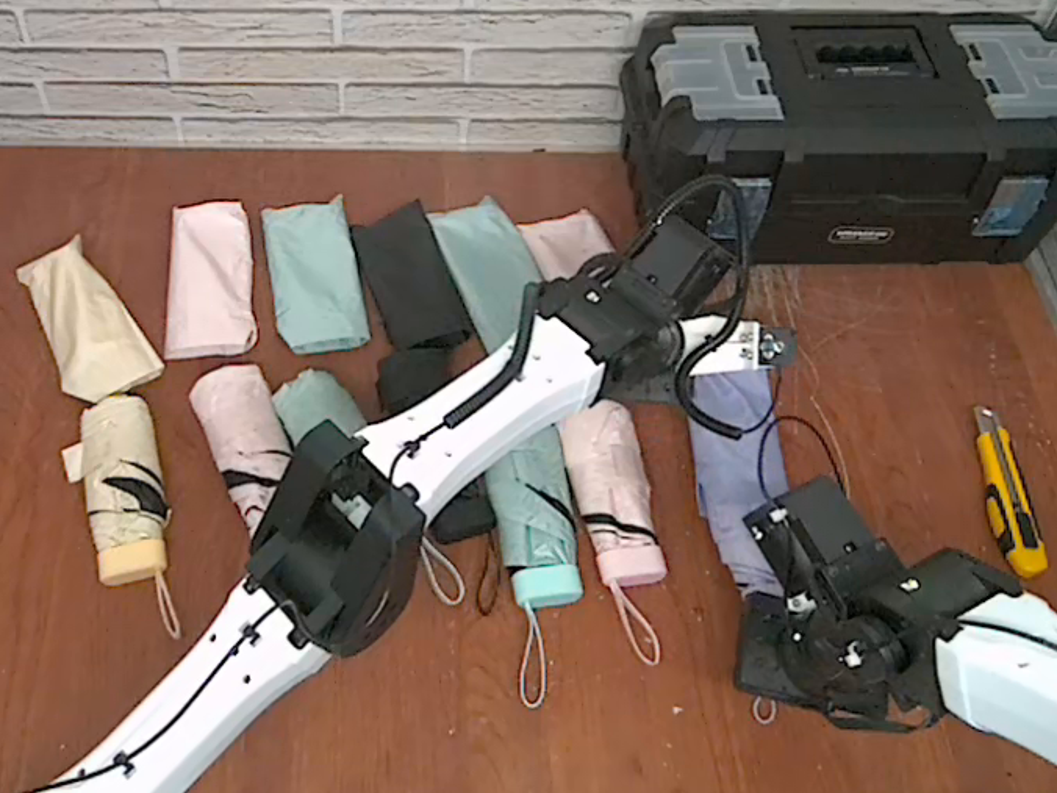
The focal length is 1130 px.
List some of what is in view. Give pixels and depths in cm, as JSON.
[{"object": "mint green sleeved umbrella", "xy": [311, 266], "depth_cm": 111.7}, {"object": "black umbrella sleeve", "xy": [412, 290], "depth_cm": 109.8}, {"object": "beige umbrella sleeve", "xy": [96, 344], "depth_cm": 104.0}, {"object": "small mint green sleeve", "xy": [498, 269], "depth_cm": 112.1}, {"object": "beige folded umbrella", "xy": [114, 462], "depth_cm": 94.7}, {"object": "yellow utility knife", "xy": [1007, 501], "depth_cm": 95.6}]
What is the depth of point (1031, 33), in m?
1.096
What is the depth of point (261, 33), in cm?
116.3
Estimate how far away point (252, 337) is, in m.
1.061
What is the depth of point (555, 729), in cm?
85.8
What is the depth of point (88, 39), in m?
1.162
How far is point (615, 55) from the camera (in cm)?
118.0
